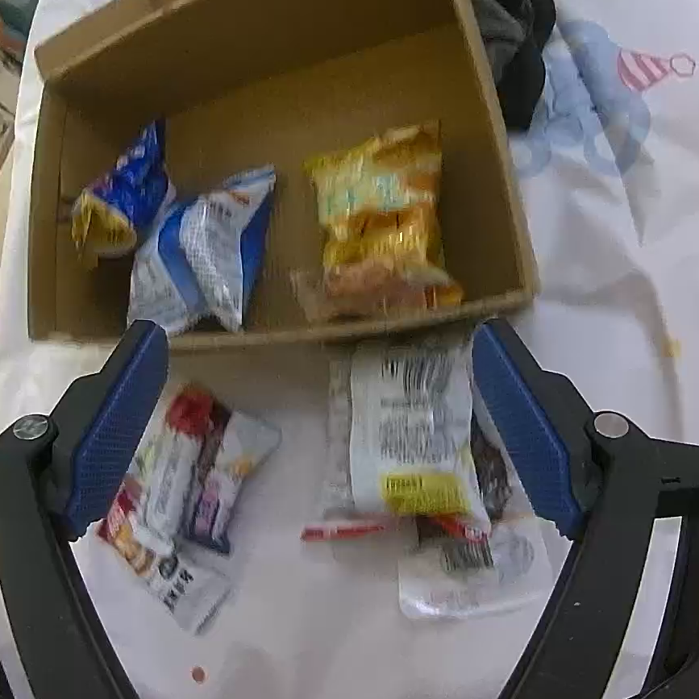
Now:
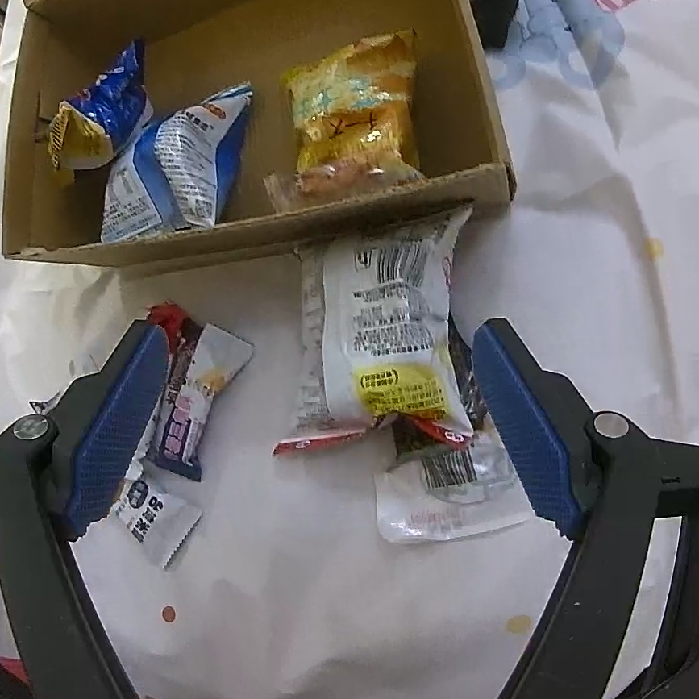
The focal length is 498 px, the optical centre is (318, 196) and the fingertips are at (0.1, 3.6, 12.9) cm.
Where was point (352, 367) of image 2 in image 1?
[378, 470]
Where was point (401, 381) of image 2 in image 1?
[424, 486]
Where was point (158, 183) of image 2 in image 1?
[183, 274]
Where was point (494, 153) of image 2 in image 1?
[520, 275]
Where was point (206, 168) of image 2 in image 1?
[231, 259]
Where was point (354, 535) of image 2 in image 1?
[376, 612]
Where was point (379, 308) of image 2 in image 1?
[404, 416]
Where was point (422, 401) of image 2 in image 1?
[444, 505]
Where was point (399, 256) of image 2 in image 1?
[425, 368]
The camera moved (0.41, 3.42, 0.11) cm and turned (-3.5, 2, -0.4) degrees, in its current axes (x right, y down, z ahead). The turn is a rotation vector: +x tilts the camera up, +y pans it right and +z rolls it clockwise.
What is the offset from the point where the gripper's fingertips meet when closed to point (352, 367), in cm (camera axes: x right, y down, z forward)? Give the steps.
Same point in image 1: (378, 470)
Lens distortion: too large to triangulate
Depth by eye ≈ 18.8 cm
Right of the camera ≈ 1.3 cm
Down from the camera ≈ 6.7 cm
Offset = (right, down, depth) − fingertips = (1.3, 6.7, 18.8) − (0.1, 3.6, 12.9) = (1.2, 3.1, 5.9) cm
Would the fingertips close on that exact spot? no
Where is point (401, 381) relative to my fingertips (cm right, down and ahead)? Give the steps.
Same point in image 1: (424, 486)
Lens distortion: too large to triangulate
Depth by eye ≈ 17.4 cm
Right of the camera ≈ 3.1 cm
Down from the camera ≈ 6.9 cm
Offset = (right, down, depth) − fingertips = (3.1, 6.9, 17.4) − (0.1, 3.6, 12.9) = (3.0, 3.3, 4.5) cm
Would the fingertips close on that exact spot? no
